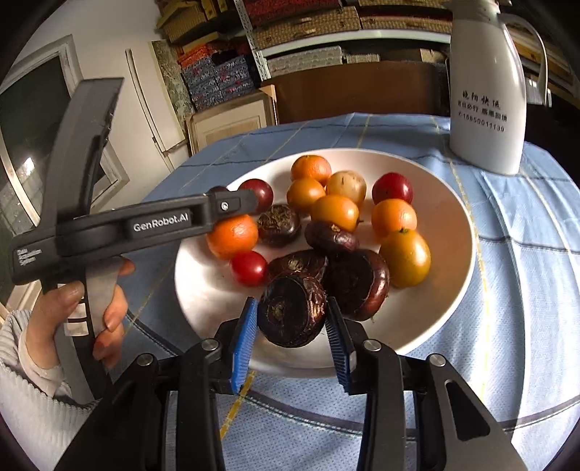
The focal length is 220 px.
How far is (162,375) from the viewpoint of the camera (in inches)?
2.45

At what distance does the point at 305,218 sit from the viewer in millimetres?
211

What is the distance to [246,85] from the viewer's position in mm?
1046

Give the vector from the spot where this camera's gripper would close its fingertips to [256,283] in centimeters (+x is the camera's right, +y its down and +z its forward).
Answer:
(-2.7, -1.0, 3.2)

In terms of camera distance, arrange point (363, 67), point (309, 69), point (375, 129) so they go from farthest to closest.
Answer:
point (309, 69)
point (363, 67)
point (375, 129)

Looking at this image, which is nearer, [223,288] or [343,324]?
[343,324]

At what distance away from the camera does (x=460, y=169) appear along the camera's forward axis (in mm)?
237

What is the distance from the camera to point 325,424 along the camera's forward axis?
100 mm

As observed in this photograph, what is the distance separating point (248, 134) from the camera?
1.811ft

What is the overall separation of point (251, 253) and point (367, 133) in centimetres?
36.1

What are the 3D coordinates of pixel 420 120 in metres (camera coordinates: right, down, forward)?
(0.291, -0.286, 0.383)

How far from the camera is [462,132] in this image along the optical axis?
0.229 meters

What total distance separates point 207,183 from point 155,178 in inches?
42.52

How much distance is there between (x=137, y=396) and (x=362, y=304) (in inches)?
4.35

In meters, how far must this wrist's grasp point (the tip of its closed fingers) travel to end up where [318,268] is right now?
0.032

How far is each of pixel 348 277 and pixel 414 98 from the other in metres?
1.087

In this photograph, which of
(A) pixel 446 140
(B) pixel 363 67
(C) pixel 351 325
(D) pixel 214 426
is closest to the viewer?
(D) pixel 214 426

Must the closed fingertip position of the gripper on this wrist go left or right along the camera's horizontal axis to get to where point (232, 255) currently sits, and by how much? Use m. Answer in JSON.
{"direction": "left", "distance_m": 0.048}

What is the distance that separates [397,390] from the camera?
0.052 m

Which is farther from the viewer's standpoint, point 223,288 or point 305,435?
point 223,288

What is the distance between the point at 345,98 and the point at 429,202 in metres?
0.987

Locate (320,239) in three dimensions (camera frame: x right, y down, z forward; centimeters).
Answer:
(2.0, -0.5, 14.9)

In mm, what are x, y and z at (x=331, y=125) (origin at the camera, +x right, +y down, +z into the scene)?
(90, -277, 450)

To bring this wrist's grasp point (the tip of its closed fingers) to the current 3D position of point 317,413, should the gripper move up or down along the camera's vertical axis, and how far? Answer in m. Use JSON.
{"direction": "down", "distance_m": 0.063}

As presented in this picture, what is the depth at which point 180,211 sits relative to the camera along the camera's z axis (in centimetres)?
9.5

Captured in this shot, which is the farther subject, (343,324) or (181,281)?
(181,281)

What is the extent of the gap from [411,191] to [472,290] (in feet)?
0.329
